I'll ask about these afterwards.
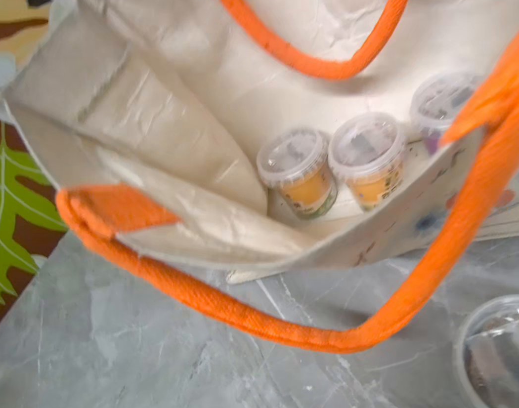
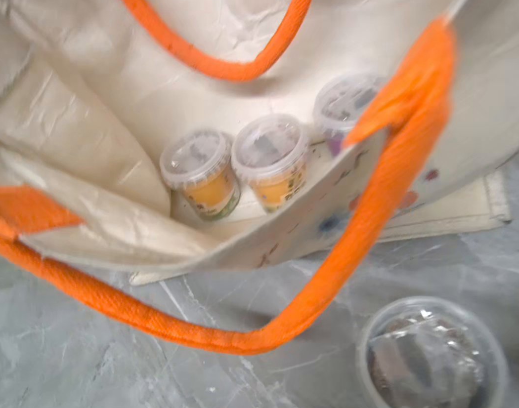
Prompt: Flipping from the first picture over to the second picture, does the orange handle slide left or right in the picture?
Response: left

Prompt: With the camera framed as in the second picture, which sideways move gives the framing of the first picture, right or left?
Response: left

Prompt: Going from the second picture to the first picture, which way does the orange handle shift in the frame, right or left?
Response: right

